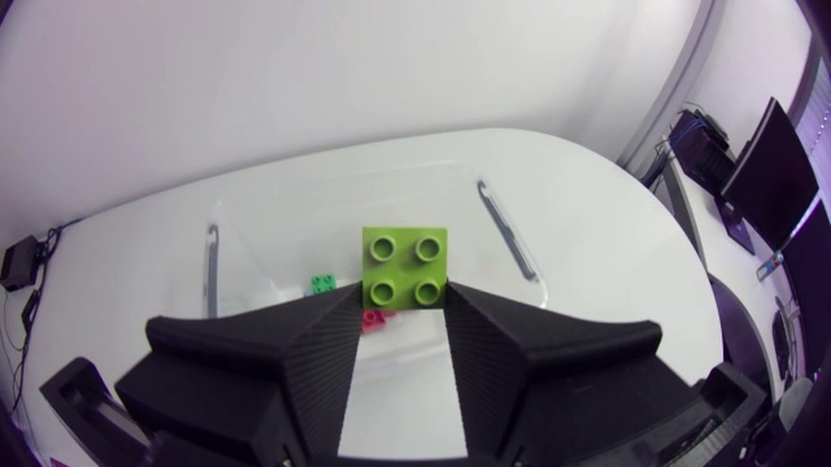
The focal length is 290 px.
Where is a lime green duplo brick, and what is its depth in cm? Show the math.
Location: (405, 251)
Edges: (362, 268), (446, 268)
Apparent size = 446 − 362 = 84 px
Real size ≈ 2.9 cm
Depth = focal length × real size ÷ apparent size = 290 × 2.9 ÷ 84 = 10.0 cm
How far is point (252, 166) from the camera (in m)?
0.527
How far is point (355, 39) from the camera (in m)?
0.416
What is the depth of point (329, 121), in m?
0.526
